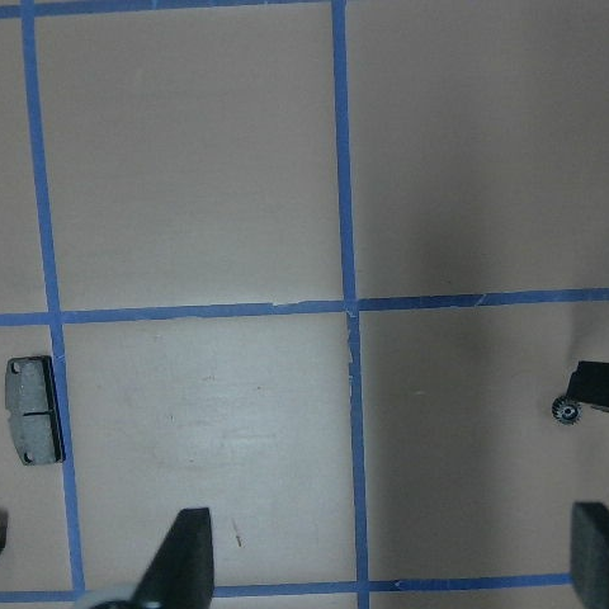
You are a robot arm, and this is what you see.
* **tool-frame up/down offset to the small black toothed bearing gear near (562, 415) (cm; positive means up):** -6.6
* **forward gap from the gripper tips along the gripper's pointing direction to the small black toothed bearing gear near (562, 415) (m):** 0.312
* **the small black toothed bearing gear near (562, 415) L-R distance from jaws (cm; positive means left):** -16.4
